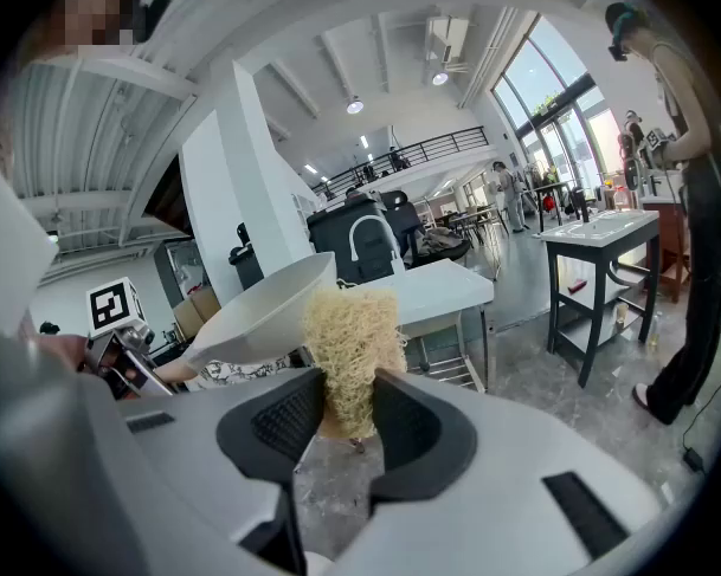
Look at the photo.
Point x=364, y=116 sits 4.40 meters from the camera.
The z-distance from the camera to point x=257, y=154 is 0.72 meters.
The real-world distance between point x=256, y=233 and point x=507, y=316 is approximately 1.72 meters.
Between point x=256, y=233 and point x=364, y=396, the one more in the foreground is point x=364, y=396.
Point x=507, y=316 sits 1.11 meters from the camera.
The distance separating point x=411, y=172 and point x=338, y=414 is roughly 6.97 meters.
